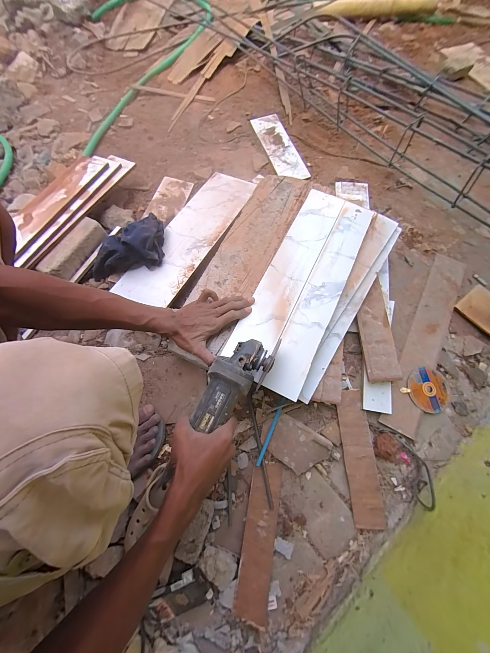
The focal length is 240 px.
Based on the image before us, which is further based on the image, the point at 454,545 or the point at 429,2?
the point at 429,2

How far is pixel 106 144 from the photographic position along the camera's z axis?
783mm

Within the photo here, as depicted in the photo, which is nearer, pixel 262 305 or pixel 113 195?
pixel 262 305

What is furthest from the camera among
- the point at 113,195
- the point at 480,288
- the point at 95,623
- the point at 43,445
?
the point at 113,195

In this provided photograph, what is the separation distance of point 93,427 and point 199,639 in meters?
0.535

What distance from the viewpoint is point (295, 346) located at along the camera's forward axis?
474 mm

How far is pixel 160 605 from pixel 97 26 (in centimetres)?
182.1

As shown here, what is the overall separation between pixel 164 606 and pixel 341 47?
1643 millimetres

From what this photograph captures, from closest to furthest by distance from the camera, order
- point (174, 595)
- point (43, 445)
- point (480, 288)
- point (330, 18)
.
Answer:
point (43, 445)
point (174, 595)
point (480, 288)
point (330, 18)

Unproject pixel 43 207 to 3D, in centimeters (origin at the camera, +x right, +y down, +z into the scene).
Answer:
(-49.5, -29.3, 58.2)

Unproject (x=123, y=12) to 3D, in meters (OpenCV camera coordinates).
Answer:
(-0.481, -1.245, 0.938)

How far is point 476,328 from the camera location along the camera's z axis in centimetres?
58.8

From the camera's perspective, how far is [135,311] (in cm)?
39.7

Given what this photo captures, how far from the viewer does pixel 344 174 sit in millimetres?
750

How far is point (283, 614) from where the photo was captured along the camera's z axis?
42.8 cm

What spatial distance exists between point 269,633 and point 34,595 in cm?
40.8

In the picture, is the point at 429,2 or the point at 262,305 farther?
the point at 429,2

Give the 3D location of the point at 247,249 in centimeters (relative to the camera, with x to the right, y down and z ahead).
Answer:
(0.5, -18.2, 55.7)

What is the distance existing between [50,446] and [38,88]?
1.403m

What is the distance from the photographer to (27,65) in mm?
893

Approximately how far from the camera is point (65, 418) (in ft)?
0.497

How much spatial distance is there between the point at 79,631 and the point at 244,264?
0.563 metres

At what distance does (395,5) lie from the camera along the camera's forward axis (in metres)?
0.968
